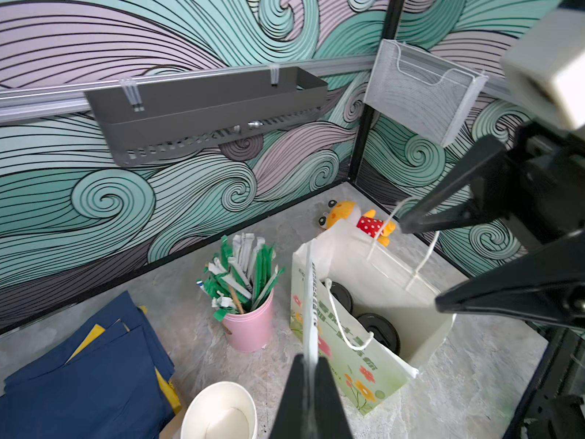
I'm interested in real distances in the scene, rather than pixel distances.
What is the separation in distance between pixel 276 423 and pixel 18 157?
1.925 ft

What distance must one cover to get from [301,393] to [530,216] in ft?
0.619

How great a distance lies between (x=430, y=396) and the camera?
468 millimetres

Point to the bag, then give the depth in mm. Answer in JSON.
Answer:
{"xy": [355, 376], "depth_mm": 386}

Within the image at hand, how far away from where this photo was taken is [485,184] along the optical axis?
16.1 centimetres

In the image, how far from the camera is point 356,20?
0.631 m

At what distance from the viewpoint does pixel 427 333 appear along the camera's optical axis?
0.371m

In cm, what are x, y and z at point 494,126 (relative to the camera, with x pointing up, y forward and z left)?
(21.0, 57.2, -49.2)

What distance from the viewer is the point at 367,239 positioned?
393 millimetres

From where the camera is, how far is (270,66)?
21.35 inches

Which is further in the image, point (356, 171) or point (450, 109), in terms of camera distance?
point (356, 171)

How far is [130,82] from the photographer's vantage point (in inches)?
16.42

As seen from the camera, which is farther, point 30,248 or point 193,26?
point 30,248

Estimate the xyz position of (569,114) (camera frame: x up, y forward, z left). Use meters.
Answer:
(0.037, 0.086, -0.103)

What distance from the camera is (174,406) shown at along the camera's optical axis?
419 millimetres

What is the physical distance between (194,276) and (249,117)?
399mm

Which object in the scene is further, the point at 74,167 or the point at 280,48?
the point at 280,48

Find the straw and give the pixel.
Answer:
(310,304)

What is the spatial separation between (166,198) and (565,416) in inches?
32.95
